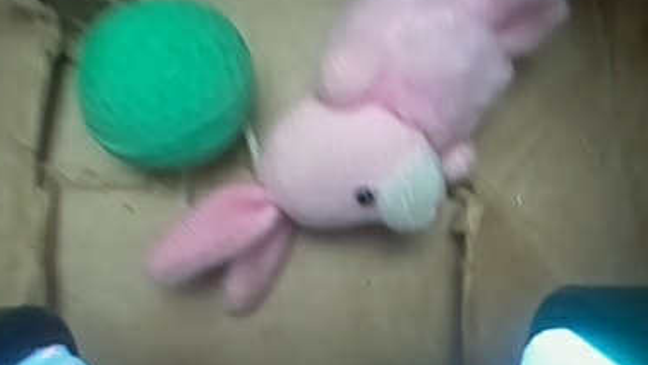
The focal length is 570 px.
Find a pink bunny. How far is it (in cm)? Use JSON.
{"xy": [417, 65], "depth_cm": 11.5}
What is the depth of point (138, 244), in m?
0.143
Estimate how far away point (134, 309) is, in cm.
14.1
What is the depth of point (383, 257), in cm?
14.7
